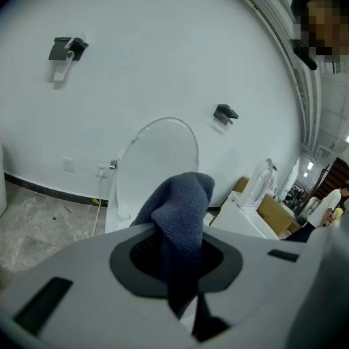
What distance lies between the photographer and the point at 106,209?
748mm

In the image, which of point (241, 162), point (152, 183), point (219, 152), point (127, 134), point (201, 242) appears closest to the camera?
point (201, 242)

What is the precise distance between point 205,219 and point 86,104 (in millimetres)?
1465

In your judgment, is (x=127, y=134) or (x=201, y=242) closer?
(x=201, y=242)

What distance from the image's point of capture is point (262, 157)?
4.179 feet

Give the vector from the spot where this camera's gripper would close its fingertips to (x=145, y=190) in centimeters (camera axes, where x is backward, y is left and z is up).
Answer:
(-30.8, 12.7, -1.7)

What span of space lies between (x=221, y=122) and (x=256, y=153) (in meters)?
0.84

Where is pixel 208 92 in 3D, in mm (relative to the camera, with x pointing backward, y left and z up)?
(-590, -240, 578)

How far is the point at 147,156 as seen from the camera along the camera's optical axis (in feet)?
1.24

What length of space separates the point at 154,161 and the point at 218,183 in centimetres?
96.8

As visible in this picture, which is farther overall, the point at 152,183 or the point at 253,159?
the point at 253,159

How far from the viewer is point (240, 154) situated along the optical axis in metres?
1.04

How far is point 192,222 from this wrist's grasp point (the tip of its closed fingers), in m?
0.04

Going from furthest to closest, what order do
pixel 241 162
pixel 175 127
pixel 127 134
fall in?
pixel 241 162
pixel 127 134
pixel 175 127

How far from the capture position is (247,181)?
118.8cm

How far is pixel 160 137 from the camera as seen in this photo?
14.67 inches

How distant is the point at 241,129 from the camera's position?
2.829ft

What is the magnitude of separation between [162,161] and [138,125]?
0.34 metres

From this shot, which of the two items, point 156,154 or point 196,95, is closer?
point 156,154

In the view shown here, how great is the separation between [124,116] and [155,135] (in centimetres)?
33.0

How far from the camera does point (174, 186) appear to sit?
10.1cm

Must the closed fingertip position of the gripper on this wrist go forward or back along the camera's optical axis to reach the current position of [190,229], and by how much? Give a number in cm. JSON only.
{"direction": "back", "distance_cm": 3.9}

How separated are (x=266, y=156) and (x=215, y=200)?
1.13 metres

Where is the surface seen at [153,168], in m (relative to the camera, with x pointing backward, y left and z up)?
(-0.404, 0.083, 0.023)

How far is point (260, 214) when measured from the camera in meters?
0.93

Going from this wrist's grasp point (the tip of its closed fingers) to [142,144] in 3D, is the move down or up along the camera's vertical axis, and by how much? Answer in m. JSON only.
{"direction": "up", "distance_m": 0.160}

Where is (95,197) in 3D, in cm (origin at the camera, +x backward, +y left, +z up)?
(-70.2, 63.3, -18.8)
